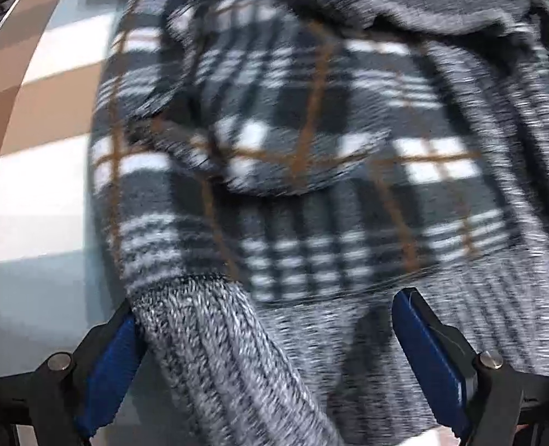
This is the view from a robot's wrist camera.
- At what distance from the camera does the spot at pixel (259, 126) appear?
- 5.5 in
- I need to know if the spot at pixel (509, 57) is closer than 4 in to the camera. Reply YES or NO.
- NO
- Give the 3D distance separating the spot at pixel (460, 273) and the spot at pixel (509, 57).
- 6.9 in
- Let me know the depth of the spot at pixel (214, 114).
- 5.6 in
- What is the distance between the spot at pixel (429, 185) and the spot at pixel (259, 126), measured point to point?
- 3.5 in
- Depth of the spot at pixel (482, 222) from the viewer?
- 5.9 in
